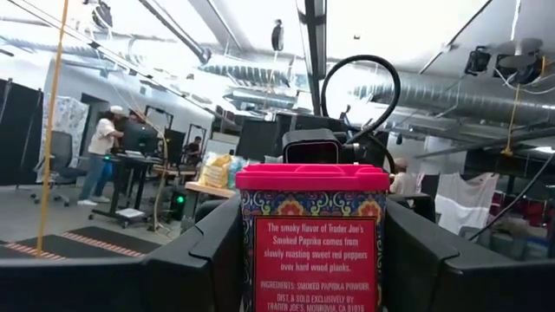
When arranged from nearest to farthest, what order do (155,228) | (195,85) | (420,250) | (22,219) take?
(420,250)
(22,219)
(155,228)
(195,85)

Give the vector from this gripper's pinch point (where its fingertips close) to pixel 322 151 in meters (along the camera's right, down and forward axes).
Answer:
(0.025, -0.025, 0.121)

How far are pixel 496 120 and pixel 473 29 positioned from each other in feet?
4.83

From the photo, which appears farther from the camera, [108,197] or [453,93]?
[108,197]

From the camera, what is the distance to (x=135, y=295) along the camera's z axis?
1.41 inches

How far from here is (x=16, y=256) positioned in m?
2.59

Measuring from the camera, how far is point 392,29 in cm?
316.4

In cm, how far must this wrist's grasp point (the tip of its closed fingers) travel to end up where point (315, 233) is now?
3.0

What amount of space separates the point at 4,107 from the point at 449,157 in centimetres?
736.6

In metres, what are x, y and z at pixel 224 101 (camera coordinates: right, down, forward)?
(-1.105, -1.131, 5.577)

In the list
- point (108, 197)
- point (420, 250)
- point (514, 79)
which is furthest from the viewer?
point (108, 197)

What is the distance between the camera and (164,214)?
16.025 ft

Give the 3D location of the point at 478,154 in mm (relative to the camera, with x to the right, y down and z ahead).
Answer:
(3380, -69, 4737)

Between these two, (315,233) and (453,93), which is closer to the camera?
(315,233)

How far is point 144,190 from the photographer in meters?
5.24

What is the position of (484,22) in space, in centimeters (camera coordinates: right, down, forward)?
(203.6, -136.2, 276.4)

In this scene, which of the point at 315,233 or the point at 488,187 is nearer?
the point at 315,233

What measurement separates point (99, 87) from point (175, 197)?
2.68 m

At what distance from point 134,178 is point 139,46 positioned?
7.427 ft

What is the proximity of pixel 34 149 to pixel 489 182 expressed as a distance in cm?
702.6

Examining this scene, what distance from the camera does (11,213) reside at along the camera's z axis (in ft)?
11.82

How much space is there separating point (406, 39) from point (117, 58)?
4.61 m

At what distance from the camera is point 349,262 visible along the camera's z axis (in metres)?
0.08

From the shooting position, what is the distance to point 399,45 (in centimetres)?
338.2

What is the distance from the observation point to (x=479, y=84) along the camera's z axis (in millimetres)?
3473

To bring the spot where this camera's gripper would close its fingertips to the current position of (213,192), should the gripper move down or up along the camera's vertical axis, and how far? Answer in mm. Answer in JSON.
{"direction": "down", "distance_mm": 261}

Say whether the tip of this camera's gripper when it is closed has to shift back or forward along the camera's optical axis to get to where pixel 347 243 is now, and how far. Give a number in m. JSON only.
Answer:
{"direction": "back", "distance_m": 0.030}
